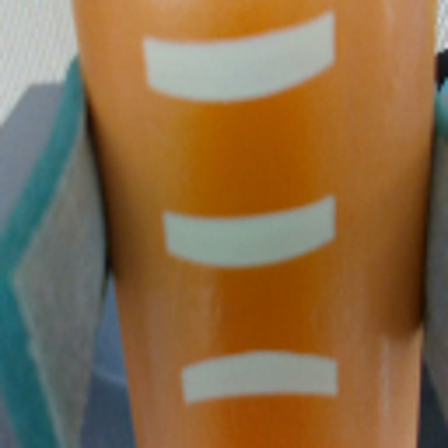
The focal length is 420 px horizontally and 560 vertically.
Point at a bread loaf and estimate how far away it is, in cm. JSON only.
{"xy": [246, 211], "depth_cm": 6.3}
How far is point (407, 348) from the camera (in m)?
0.08
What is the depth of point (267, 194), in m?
0.06
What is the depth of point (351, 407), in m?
0.08
